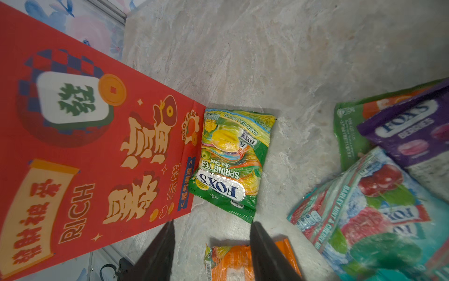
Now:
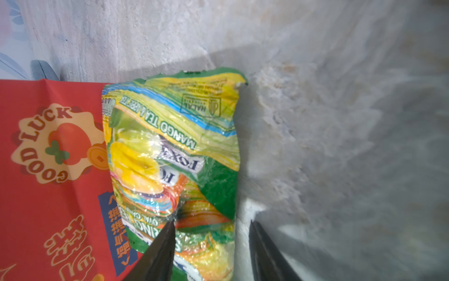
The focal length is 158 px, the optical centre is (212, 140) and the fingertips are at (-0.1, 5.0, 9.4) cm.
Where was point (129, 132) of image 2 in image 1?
[231, 126]
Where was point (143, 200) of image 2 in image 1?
[225, 155]
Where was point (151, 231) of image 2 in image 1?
[223, 171]
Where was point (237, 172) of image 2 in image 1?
[267, 147]
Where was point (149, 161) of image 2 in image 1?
[236, 138]
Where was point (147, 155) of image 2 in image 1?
[235, 135]
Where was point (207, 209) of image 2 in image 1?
[254, 159]
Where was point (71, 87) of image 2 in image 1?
[198, 105]
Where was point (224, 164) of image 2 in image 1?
[264, 143]
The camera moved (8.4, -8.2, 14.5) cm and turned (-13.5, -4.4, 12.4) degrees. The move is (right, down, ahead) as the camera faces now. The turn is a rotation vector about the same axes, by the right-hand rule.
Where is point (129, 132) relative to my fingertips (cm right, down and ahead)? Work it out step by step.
In image 1: (231, 126)
Lens distortion: small
Without the rotation = (231, 126) rotated by (13.5, 4.4, -12.4) degrees = (237, 81)
Shift in x = 237 - 129 = 108 px
Pixels from centre = 237 - 212 = 25 px
Depth = (focal length * move right - pixels from centre * move ahead) / shift = (158 * 8.4 - 25 * 14.5) / 108 = (1327.2 - 362.5) / 108 = 964.7 / 108 = 8.9 cm
Right of the camera = (x - centre x) * depth / focal length = (129 - 212) * 8.9 / 158 = -4.7 cm
Down from the camera = (y - centre y) * depth / focal length = (132 - 140) * 8.9 / 158 = -0.5 cm
From the fingertips = (right, down, depth) - fingertips = (-4.7, -0.5, 8.9) - (-0.1, 5.0, 9.4) = (-4.6, -5.5, -0.5) cm
Between the fingers? no
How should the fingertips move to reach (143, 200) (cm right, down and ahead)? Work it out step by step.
In image 1: (225, 155)
Lens distortion: small
Without the rotation = (225, 155) rotated by (13.5, 4.4, -12.4) degrees = (236, 113)
Shift in x = 236 - 143 = 93 px
Pixels from centre = 236 - 212 = 24 px
Depth = (focal length * move right - pixels from centre * move ahead) / shift = (158 * 8.4 - 24 * 14.5) / 93 = (1327.2 - 348) / 93 = 979.2 / 93 = 10.5 cm
Right of the camera ~ -4.6 cm
Down from the camera ~ 3.7 cm
From the fingertips = (right, down, depth) - fingertips = (-4.6, 3.7, 10.5) - (-0.1, 5.0, 9.4) = (-4.5, -1.3, 1.1) cm
Between the fingers? no
